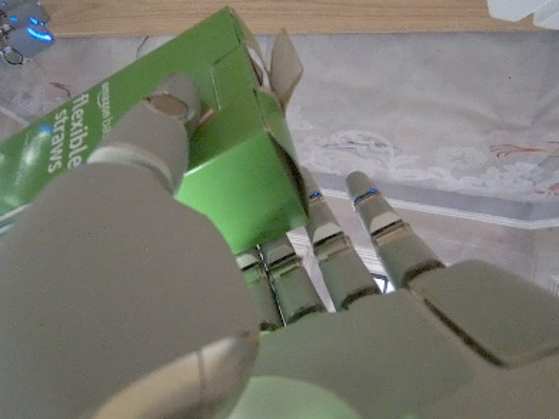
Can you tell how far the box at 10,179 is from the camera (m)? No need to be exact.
~0.14 m.
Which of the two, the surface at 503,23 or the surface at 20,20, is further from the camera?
The surface at 503,23.
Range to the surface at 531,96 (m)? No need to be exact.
~0.42 m.
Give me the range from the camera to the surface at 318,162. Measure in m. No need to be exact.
~0.46 m.
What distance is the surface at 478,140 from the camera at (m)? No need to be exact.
~0.43 m.
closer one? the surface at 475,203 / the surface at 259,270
The surface at 259,270.
